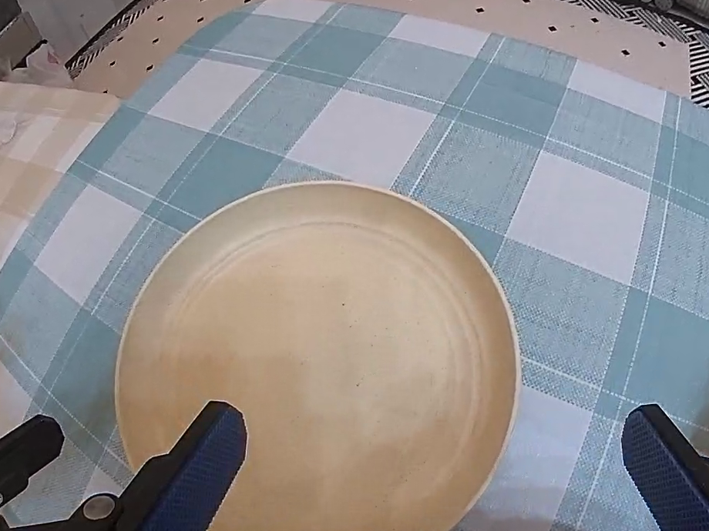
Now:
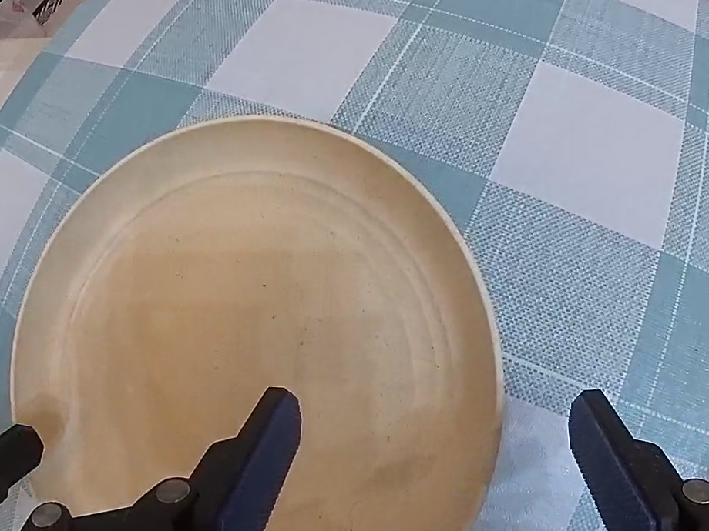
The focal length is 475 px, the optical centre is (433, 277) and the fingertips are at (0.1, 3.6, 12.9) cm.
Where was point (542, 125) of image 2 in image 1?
[543, 198]
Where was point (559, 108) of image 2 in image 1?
[555, 185]
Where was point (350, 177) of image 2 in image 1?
[413, 231]
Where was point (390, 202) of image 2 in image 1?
[443, 252]
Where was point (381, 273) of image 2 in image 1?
[431, 297]
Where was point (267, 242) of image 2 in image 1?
[345, 274]
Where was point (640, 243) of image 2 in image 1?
[613, 281]
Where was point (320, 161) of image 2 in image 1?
[390, 219]
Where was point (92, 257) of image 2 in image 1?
[194, 279]
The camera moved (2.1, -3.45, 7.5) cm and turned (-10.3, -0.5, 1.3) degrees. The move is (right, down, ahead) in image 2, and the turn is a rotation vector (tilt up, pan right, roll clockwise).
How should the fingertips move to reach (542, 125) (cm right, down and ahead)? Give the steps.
Same point in image 1: (543, 198)
Lens distortion: too large to triangulate
Depth by eye ≈ 21.2 cm
Right of the camera ≈ 5.1 cm
Down from the camera ≈ -7.2 cm
Offset = (right, down, depth) - fingertips = (5.1, -7.2, 21.2) - (0.1, 3.6, 12.9) = (5.0, -10.8, 8.3) cm
Would closing now pinch that exact spot? no
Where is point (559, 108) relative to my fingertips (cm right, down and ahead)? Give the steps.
Same point in image 1: (555, 185)
Lens distortion: too large to triangulate
Depth by eye ≈ 21.5 cm
Right of the camera ≈ 6.1 cm
Down from the camera ≈ -8.3 cm
Offset = (right, down, depth) - fingertips = (6.1, -8.3, 21.5) - (0.1, 3.6, 12.9) = (6.0, -11.9, 8.6) cm
Would closing now pinch that exact spot? no
